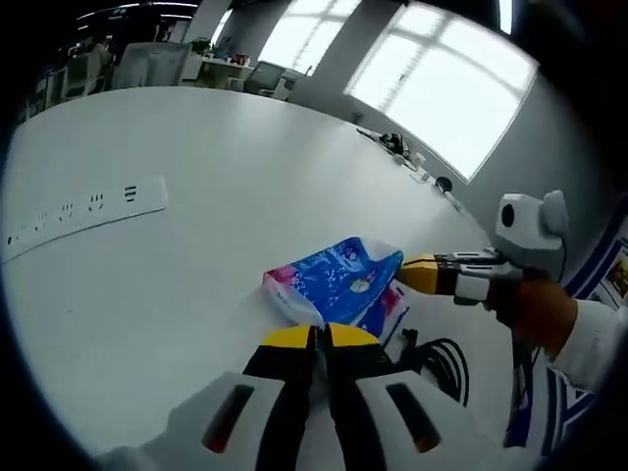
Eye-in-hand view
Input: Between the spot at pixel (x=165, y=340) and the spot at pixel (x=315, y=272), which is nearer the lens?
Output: spot at pixel (x=165, y=340)
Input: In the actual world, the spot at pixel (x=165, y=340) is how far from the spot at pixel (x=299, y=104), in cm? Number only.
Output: 315
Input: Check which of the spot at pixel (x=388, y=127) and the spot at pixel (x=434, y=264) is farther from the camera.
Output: spot at pixel (x=388, y=127)
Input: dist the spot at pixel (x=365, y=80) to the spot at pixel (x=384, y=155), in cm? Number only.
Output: 184
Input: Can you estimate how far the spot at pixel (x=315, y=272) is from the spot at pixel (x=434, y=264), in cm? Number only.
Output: 11
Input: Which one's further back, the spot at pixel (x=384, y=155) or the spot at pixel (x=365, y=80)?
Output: spot at pixel (x=365, y=80)
